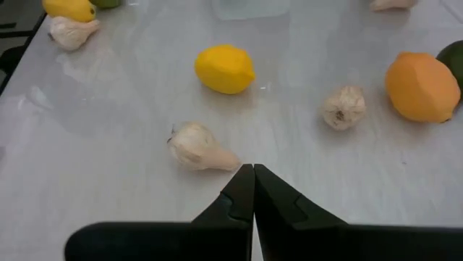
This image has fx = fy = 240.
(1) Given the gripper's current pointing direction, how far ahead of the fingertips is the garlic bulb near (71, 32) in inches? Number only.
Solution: 9.2
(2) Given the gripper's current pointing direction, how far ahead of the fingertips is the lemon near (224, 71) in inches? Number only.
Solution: 5.9
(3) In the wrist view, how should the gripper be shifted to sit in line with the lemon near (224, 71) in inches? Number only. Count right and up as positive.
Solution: (-0.8, +1.1)
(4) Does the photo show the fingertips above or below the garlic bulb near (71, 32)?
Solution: below
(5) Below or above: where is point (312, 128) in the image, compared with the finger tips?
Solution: above
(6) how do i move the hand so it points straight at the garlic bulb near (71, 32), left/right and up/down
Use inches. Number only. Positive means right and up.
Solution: (-8.7, +2.8)
